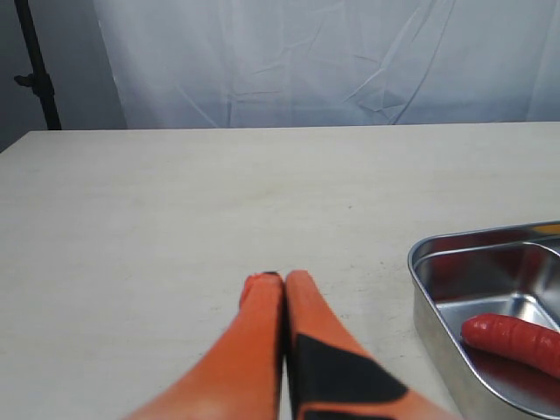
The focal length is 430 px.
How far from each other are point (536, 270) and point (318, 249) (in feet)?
0.602

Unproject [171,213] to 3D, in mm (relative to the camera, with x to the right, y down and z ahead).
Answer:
(-122, 26, 488)

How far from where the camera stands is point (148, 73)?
2.422 feet

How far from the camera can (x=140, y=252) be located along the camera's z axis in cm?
43.0

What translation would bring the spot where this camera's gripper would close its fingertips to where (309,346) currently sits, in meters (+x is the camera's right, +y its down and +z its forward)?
(0.004, -0.003, -0.041)

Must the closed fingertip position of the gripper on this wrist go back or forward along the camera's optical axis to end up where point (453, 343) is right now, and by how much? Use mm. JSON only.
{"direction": "forward", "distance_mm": 130}

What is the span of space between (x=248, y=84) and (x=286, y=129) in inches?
4.67

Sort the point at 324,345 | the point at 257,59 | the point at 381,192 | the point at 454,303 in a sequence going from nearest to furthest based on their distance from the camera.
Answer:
the point at 324,345, the point at 454,303, the point at 381,192, the point at 257,59

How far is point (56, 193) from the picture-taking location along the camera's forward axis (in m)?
0.532

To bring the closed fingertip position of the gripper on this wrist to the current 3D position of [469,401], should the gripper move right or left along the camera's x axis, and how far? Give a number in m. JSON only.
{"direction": "right", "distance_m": 0.109}

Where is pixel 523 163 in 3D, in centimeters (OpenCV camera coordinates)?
(31.7, -3.5, 56.3)

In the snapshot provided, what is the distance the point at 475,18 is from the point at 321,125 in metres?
0.286

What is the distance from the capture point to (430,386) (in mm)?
296

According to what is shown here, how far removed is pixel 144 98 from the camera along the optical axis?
0.764 metres

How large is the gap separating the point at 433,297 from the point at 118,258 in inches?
11.48

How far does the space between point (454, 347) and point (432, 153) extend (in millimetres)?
389

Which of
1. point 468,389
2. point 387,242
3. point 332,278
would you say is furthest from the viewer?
point 387,242

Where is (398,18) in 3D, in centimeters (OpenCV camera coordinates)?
(18.3, -26.3, 66.7)

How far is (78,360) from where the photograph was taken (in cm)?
32.3

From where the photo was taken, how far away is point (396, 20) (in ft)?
2.193

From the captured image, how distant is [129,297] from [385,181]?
323 millimetres

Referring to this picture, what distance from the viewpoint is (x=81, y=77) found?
756 mm

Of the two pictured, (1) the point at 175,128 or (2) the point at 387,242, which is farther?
(1) the point at 175,128

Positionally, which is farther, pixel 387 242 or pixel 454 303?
pixel 387 242

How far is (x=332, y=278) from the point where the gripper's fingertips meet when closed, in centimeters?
27.7

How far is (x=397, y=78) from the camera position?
717 mm
